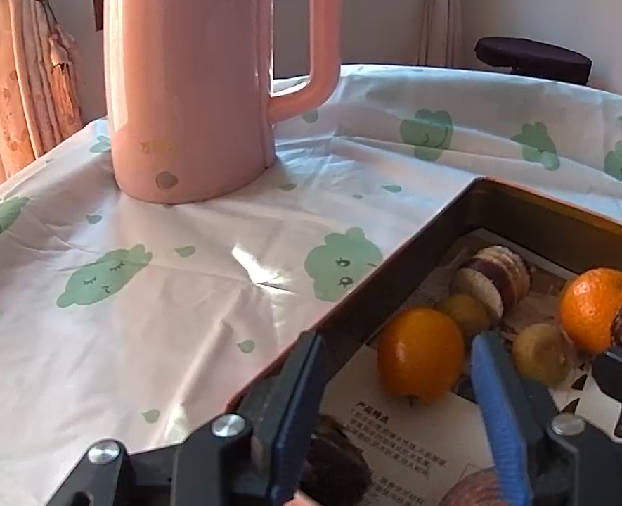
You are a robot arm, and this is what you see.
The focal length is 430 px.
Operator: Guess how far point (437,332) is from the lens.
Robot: About 15.9 cm.
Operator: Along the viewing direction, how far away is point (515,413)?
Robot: About 7.6 cm from the camera.
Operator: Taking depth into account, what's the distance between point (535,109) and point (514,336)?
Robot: The distance is about 25.2 cm.
